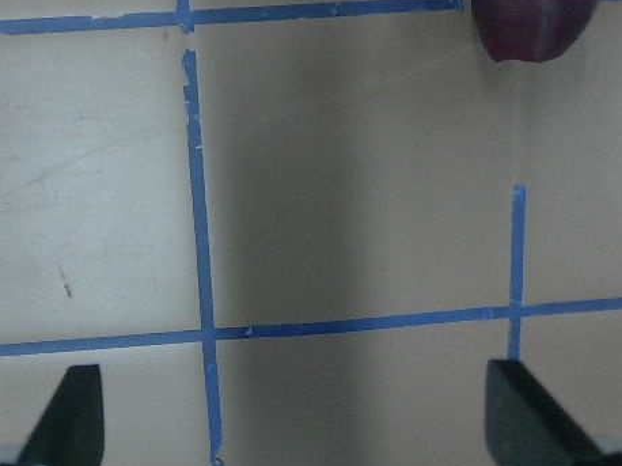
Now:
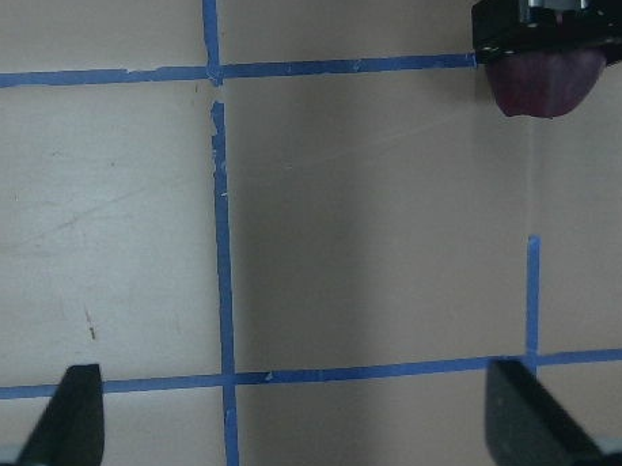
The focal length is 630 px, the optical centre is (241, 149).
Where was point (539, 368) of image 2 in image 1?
[523, 319]
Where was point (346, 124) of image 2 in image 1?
[325, 71]
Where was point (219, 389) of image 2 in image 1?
[199, 344]
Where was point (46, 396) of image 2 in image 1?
[23, 353]
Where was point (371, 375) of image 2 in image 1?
[354, 328]
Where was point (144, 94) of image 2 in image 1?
[111, 42]
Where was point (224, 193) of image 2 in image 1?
[199, 146]
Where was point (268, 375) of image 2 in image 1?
[248, 330]
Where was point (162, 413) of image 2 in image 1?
[141, 369]
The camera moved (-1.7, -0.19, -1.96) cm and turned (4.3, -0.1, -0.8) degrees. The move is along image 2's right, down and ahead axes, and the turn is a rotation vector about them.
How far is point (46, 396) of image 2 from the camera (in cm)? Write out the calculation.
Same point in image 1: (23, 353)
Lens distortion: small
Corrected for the turn = (23, 353) rotated by (-4.3, 0.1, 0.8) degrees = (15, 403)
Parallax in x = 15 - 46 = -31 px
Pixels from centre = 15 - 241 = -226 px
Depth = (focal length * move right - pixels from centre * move ahead) / parallax = (630 * (-1.7) - (-226) * (-1.96)) / (-31) = (-1071 - 442.96) / (-31) = -1513.96 / (-31) = 48.8 cm
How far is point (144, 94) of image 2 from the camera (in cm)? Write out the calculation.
Same point in image 1: (111, 42)
Lens distortion: small
Corrected for the turn = (111, 42) rotated by (-4.3, 0.1, 0.8) degrees = (115, 88)
Parallax in x = 115 - 144 = -29 px
Pixels from centre = 115 - 241 = -126 px
Depth = (focal length * move right - pixels from centre * move ahead) / parallax = (630 * (-1.7) - (-126) * (-1.96)) / (-29) = (-1071 - 246.96) / (-29) = -1317.96 / (-29) = 45.4 cm
